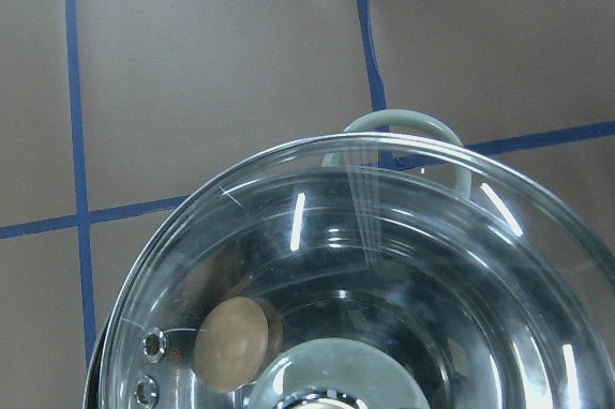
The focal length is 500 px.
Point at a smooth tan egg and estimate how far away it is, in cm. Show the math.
Position in the image: (230, 348)
Endpoints: (212, 388), (250, 300)
Size in the image = sqrt((250 - 212)**2 + (388 - 300)**2) = 96 px
Physical size ~ 5.6 cm
Distance = focal length * physical size / size in the image = 500 * 5.6 / 96 = 29.2 cm
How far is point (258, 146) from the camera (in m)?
0.38
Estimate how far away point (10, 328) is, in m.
0.40
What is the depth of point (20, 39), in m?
0.43
